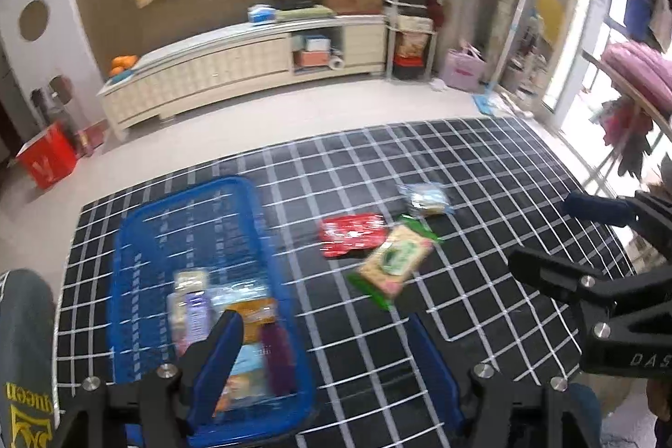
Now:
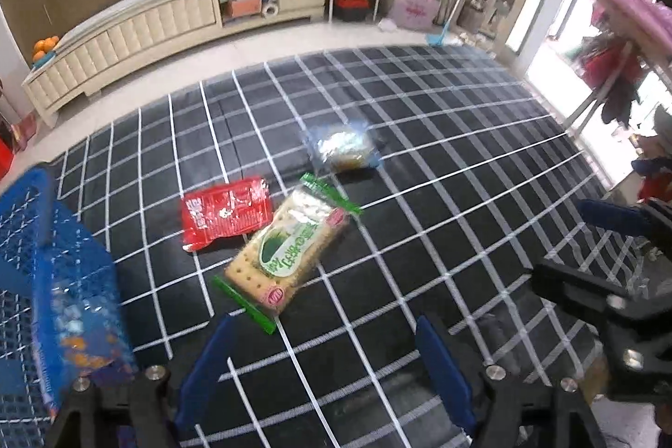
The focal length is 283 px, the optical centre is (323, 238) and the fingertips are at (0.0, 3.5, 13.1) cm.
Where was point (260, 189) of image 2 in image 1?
[377, 222]
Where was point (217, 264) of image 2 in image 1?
[350, 265]
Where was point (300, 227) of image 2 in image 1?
[406, 247]
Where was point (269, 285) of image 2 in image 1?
[388, 280]
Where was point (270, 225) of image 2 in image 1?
[388, 244]
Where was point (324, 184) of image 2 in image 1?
[417, 222]
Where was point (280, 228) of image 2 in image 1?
[394, 246]
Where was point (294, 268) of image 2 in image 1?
[403, 271]
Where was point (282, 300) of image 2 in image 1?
[396, 289]
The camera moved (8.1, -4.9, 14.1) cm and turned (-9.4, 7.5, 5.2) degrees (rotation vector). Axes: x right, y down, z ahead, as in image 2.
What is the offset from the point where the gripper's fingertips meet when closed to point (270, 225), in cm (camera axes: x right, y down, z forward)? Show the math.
In image 1: (388, 244)
Lens distortion: small
With the camera's turn undone = (388, 244) rotated by (9.4, -7.5, -5.2) degrees = (349, 193)
Parallax in x = 349 - 270 = 79 px
Pixels from centre = 349 - 323 = 26 px
Depth = (focal length * move right - pixels from centre * move ahead) / parallax = (283 * 8.1 - 26 * 14.1) / 79 = (2292.3 - 366.6) / 79 = 1925.7 / 79 = 24.4 cm
Right of the camera = (x - centre x) * depth / focal length = (270 - 323) * 24.4 / 283 = -4.6 cm
Down from the camera = (y - centre y) * depth / focal length = (225 - 238) * 24.4 / 283 = -1.1 cm
Offset = (right, down, depth) - fingertips = (-4.6, -1.1, 24.4) - (0.0, 3.5, 13.1) = (-4.6, -4.6, 11.3) cm
Between the fingers? no
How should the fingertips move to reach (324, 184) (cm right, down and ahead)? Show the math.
In image 1: (417, 222)
Lens distortion: too large to triangulate
Depth ≈ 26.9 cm
Right of the camera = (x - centre x) * depth / focal length = (324 - 323) * 26.9 / 283 = 0.1 cm
Down from the camera = (y - centre y) * depth / focal length = (184 - 238) * 26.9 / 283 = -5.1 cm
Offset = (right, down, depth) - fingertips = (0.1, -5.1, 26.9) - (0.0, 3.5, 13.1) = (0.1, -8.6, 13.8) cm
Between the fingers? no
